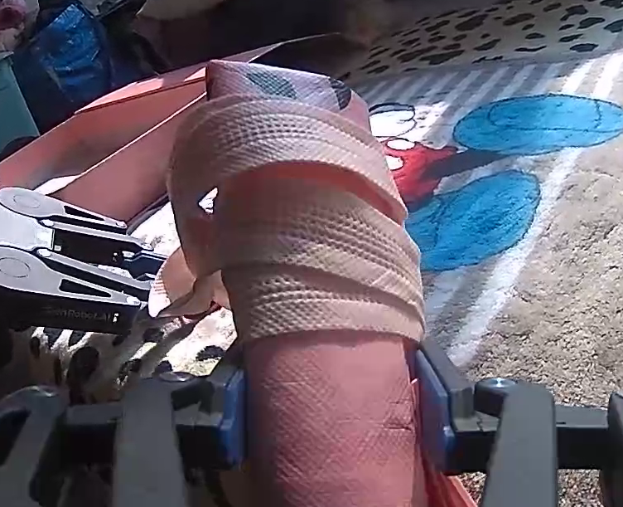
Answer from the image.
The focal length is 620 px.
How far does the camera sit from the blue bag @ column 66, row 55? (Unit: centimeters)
~151.1 centimeters
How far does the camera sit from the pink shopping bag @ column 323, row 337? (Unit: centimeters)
~12.2 centimeters
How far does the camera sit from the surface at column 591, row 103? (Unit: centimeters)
~34.6 centimeters
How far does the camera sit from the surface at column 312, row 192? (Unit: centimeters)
~13.2 centimeters
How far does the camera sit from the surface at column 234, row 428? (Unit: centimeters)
~10.3 centimeters
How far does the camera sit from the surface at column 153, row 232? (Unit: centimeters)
~45.2 centimeters
